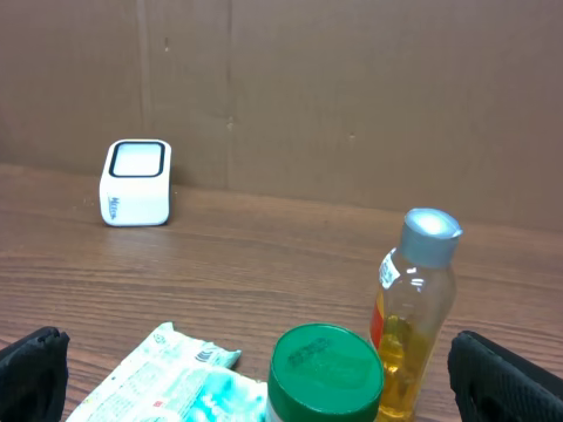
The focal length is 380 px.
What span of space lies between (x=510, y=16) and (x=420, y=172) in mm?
228

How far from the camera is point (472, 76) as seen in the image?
523 mm

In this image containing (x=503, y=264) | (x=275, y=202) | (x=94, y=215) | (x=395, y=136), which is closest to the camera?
(x=503, y=264)

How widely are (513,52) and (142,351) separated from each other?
0.562m

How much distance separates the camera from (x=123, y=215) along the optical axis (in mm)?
500

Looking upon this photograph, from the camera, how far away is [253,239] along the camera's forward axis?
503mm

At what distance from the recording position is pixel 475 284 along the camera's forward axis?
1.465ft

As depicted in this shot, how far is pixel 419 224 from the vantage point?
0.711 ft

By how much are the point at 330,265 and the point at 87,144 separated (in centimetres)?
48.3

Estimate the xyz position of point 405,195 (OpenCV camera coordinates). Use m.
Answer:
(0.194, -0.025, 0.605)

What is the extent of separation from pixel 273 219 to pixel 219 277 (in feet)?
0.529

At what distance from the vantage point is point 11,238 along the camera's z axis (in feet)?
1.515

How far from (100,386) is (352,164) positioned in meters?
0.458

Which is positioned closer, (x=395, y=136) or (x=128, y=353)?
(x=128, y=353)

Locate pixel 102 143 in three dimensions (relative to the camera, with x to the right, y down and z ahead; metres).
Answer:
(-0.313, -0.118, 0.652)

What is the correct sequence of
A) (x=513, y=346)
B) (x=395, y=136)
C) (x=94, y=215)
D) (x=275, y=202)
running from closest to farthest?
(x=513, y=346) → (x=94, y=215) → (x=395, y=136) → (x=275, y=202)

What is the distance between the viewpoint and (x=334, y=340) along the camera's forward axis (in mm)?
230

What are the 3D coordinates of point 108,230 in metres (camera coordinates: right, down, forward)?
(-0.230, 0.026, 0.498)

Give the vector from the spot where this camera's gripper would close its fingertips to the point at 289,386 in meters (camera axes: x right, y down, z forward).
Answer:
(0.008, 0.058, 0.107)

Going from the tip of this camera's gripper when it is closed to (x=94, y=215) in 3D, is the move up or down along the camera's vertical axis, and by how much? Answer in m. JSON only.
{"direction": "up", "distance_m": 0.029}

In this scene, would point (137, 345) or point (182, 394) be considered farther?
point (137, 345)

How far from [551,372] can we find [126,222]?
0.490 metres

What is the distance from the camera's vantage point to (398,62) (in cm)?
52.9

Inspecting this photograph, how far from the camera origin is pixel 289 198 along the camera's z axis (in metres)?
0.633

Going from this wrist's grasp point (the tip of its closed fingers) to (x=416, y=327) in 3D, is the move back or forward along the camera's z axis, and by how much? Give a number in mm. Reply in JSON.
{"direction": "forward", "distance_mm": 127}

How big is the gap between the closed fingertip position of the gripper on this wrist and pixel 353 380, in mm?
130

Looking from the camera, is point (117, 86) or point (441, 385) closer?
point (441, 385)
